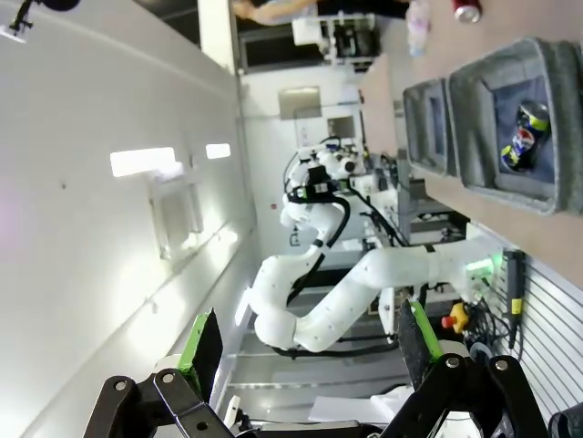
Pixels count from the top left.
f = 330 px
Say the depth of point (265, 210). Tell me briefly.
That's 20.9ft.
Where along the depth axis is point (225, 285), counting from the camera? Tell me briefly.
About 14.1ft.
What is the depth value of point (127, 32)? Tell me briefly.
7.5ft, roughly.
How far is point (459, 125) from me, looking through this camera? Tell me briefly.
I'd say 1.8ft.
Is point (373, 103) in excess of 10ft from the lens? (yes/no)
no
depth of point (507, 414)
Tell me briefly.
I'd estimate 0.2ft.
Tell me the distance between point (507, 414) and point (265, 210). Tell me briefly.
My estimate is 20.7ft.
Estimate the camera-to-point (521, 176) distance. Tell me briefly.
It's roughly 1.5ft from the lens.
